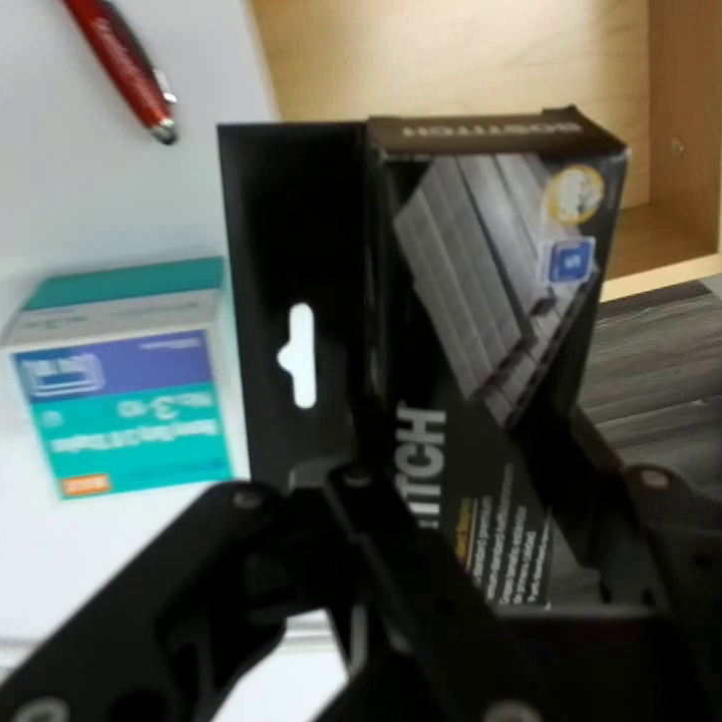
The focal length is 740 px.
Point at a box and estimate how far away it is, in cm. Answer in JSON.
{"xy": [106, 339], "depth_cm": 25.4}
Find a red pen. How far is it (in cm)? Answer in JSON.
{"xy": [138, 78], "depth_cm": 25.1}
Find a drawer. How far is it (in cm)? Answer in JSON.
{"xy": [691, 73], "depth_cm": 38.0}
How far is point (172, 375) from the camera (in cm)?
26.0
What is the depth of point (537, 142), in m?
0.124
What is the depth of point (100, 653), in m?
0.086
